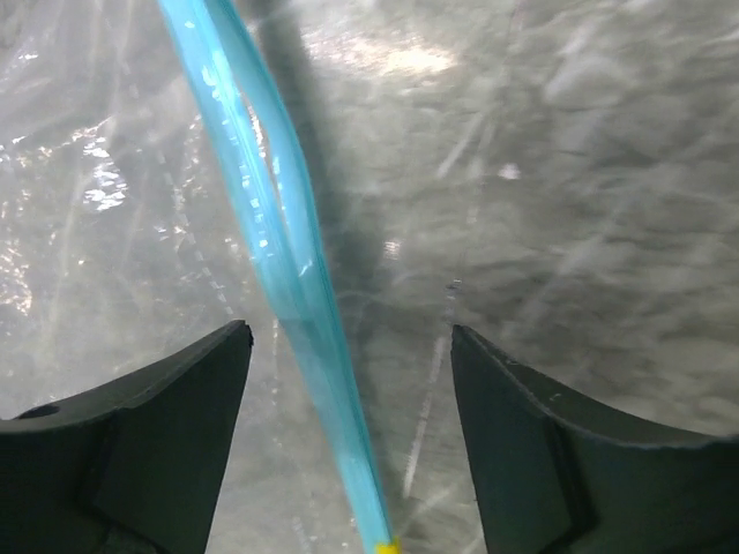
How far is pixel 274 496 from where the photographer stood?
22.5cm

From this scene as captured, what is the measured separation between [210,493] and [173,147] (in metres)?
0.126

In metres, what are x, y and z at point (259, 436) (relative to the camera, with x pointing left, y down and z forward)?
(0.052, 0.074, 0.214)

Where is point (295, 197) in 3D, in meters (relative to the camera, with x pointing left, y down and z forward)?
(0.026, -0.030, 0.164)

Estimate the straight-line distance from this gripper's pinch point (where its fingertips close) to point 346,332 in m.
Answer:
0.034

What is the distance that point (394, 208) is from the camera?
16.2 cm

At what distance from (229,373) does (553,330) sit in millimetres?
112

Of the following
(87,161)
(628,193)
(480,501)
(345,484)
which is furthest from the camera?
(345,484)

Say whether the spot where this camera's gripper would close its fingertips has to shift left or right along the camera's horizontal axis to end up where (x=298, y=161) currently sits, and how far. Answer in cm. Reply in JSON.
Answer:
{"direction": "left", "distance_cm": 1.9}

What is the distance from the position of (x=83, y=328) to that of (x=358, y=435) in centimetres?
14.3

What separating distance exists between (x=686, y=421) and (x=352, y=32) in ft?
0.587

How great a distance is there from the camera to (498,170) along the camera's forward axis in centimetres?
14.9

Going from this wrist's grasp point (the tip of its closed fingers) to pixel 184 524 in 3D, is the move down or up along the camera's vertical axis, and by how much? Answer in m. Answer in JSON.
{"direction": "down", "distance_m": 0.038}

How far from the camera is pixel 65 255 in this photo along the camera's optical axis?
0.205m

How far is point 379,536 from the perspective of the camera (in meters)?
0.213

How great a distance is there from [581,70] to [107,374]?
24.1 centimetres

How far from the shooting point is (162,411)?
89mm

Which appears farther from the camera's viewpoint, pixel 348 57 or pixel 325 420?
pixel 325 420

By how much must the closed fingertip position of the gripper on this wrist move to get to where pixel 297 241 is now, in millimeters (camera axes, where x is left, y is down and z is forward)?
(20, -32, 20)

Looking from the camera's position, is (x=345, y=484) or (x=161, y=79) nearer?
(x=161, y=79)

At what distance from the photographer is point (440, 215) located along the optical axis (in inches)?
6.24

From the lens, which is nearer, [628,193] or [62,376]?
[628,193]

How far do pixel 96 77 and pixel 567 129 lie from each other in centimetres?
17.3

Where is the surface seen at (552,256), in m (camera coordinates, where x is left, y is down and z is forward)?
(-0.063, -0.008, 0.154)

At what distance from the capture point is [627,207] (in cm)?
14.3

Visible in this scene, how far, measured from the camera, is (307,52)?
5.95 inches

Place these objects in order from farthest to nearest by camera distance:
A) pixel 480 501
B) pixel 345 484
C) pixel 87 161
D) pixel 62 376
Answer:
pixel 62 376, pixel 345 484, pixel 87 161, pixel 480 501
